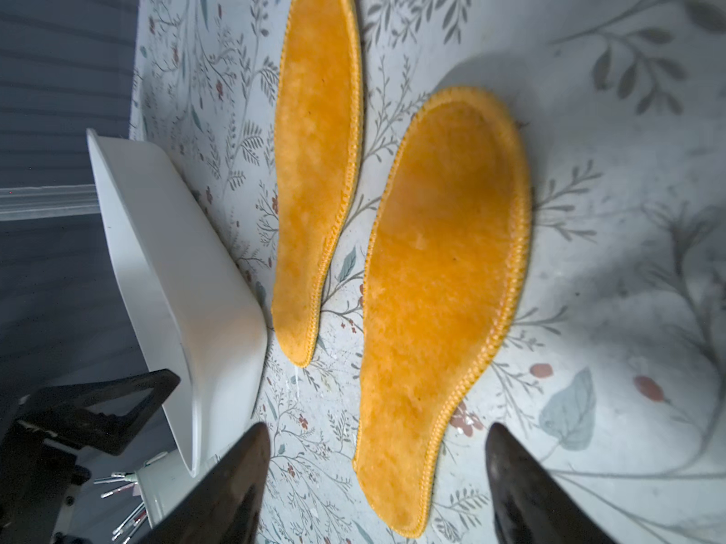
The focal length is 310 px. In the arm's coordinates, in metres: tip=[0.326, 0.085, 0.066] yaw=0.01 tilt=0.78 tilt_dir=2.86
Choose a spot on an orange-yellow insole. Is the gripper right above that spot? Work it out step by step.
Orange-yellow insole: pixel (446, 257)
Going straight down, the gripper lands at: (465, 370)
Gap right in the image ≈ -0.012 m
Gap up in the image ≈ 0.044 m
Image right, in the arm's axes = (cos(yaw), sin(yaw)) = (cos(0.01), sin(0.01)) = (1.000, 0.010)
Image up, in the arm's axes = (-sin(yaw), cos(yaw)) = (-0.010, 1.000)
Move = gap right × image right + gap up × image up = -0.012 × (1.000, 0.010) + 0.044 × (-0.010, 1.000) = (-0.012, 0.044) m
New position = tip + move = (0.326, 0.085) + (-0.012, 0.044) = (0.314, 0.129) m
Length of the move = √((-0.012)² + 0.044²) = 0.046 m
Lined up (within 0.02 m)? 0.046 ≥ 0.02, so no
